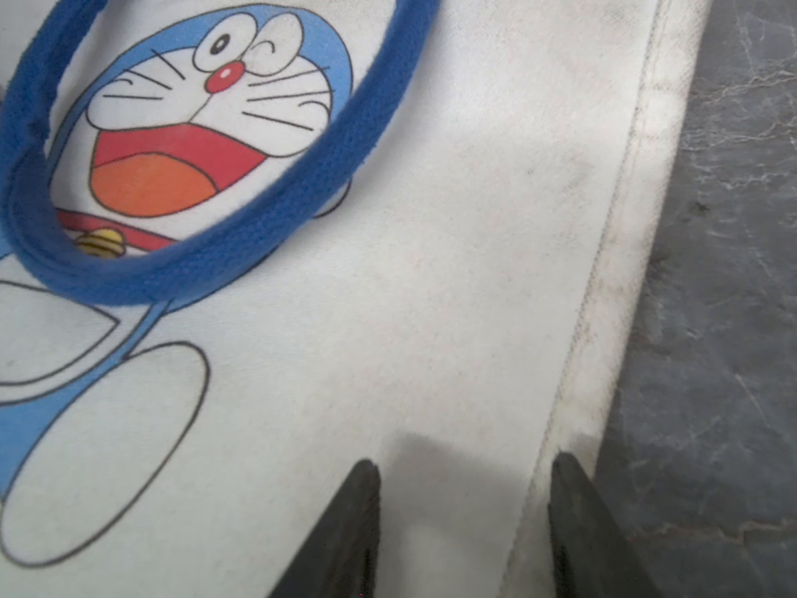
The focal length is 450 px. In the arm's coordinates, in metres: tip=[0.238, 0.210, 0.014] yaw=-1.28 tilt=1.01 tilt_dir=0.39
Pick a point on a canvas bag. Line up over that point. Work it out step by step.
Canvas bag: at (91, 432)
Going straight down, the gripper lands at: (467, 493)
Gap right in the image ≈ -0.094 m
Gap up in the image ≈ 0.011 m
Image right, in the arm's axes = (cos(yaw), sin(yaw)) = (cos(-1.28), sin(-1.28)) = (0.287, -0.958)
Image up, in the arm's axes = (-sin(yaw), cos(yaw)) = (0.958, 0.287)
Move = gap right × image right + gap up × image up = -0.094 × (0.287, -0.958) + 0.011 × (0.958, 0.287) = (-0.016, 0.093) m
Target = tip + move = (0.238, 0.210) + (-0.016, 0.093) = (0.222, 0.303) m
Length of the move = √((-0.016)² + 0.093²) = 0.094 m
Lined up before moving (within 0.02 m)? 0.094 ≥ 0.02, so no
